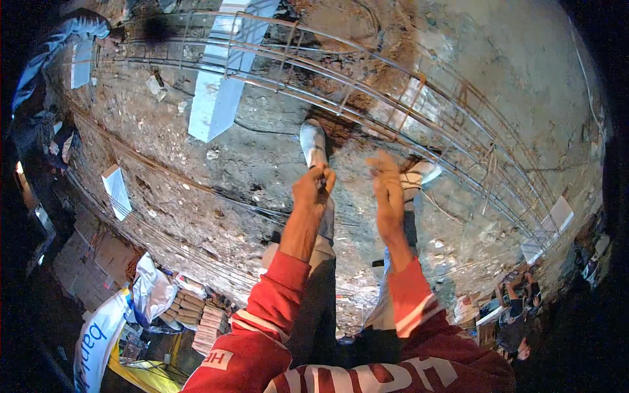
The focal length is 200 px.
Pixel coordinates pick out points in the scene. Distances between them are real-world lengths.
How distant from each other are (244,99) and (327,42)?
408mm

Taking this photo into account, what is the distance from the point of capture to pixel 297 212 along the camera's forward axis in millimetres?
373

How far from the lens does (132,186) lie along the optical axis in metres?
1.369

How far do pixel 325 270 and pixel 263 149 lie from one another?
61.6cm

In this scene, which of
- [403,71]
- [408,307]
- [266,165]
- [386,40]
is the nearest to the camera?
[408,307]

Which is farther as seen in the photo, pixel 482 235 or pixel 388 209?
pixel 482 235

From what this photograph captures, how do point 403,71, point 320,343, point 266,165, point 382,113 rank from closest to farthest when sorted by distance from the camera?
1. point 320,343
2. point 403,71
3. point 382,113
4. point 266,165

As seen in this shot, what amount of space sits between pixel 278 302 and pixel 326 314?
0.804 ft

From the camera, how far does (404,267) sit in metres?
0.333

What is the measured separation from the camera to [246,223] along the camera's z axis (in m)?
1.276

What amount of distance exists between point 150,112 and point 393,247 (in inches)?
54.07

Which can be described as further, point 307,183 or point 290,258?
point 307,183

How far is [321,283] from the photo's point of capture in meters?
0.496

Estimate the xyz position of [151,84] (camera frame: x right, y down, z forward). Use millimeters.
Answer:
(-882, -578, 737)

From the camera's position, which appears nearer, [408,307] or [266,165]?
[408,307]

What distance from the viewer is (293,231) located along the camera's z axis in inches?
14.21

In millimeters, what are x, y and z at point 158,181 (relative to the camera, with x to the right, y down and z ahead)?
(-1178, -53, 1227)

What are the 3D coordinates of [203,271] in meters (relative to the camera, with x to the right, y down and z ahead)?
(-1.344, 1.044, 2.106)

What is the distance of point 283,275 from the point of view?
0.326 meters

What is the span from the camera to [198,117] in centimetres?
61.8

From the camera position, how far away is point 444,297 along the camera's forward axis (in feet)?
4.626

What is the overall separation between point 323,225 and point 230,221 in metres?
0.883

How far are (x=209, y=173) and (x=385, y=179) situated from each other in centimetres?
104.3
